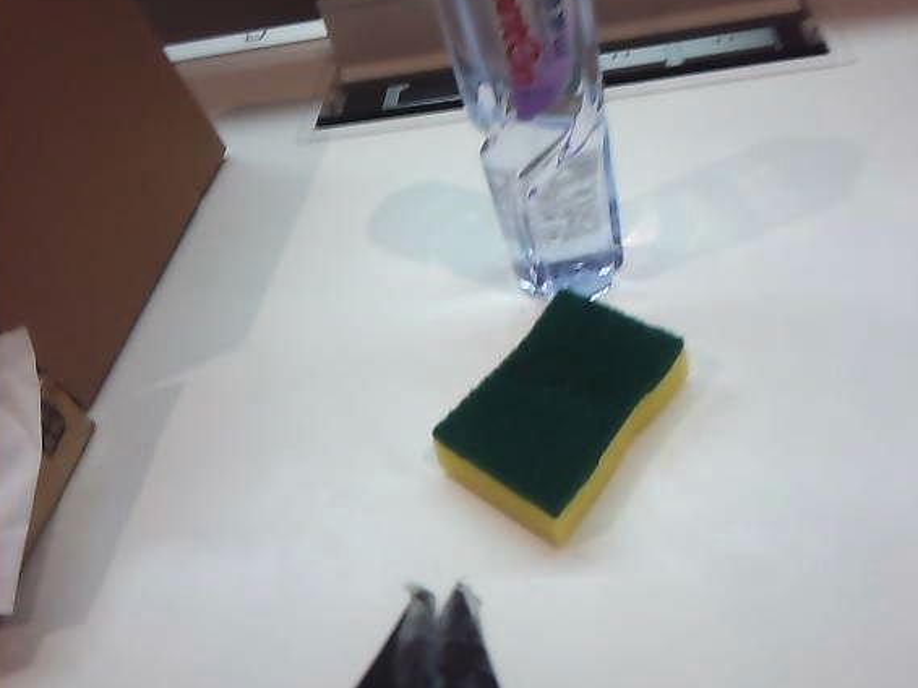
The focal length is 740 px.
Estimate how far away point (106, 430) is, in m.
0.40
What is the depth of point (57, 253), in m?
0.40
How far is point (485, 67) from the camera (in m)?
0.29
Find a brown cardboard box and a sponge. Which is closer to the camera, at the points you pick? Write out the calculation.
Brown cardboard box: at (102, 151), depth ≈ 43.2 cm
Sponge: at (542, 434), depth ≈ 31.5 cm
Depths: 31.5 < 43.2
Closer: sponge
